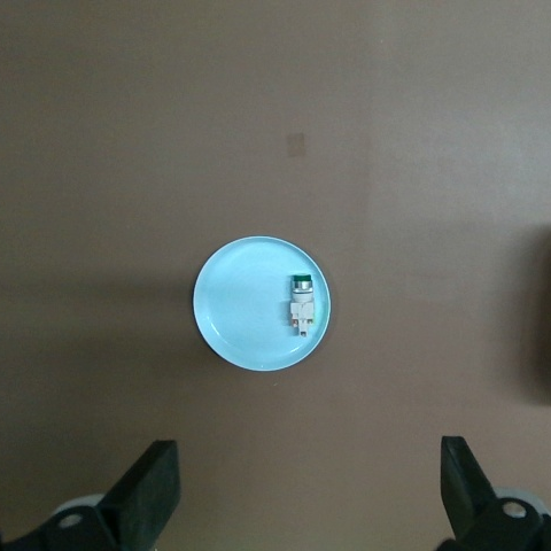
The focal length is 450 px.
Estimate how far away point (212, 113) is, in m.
0.579
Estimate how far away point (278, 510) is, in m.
0.665
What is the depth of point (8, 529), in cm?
67.7
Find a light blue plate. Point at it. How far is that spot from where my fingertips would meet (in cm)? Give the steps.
Where the fingertips would meet: at (312, 448), depth ~ 16.4 cm
Light blue plate: at (242, 284), depth ~ 60.9 cm
Ahead = object depth - fingertip depth = 60.9 - 16.4 = 44.5 cm
Right of the fingertips ~ -12.3 cm
Down from the fingertips ~ -5.7 cm
Straight-line distance = sqrt(ahead**2 + right**2 + down**2) = sqrt(44.5**2 + (-12.3)**2 + (-5.7)**2) = 46.5 cm
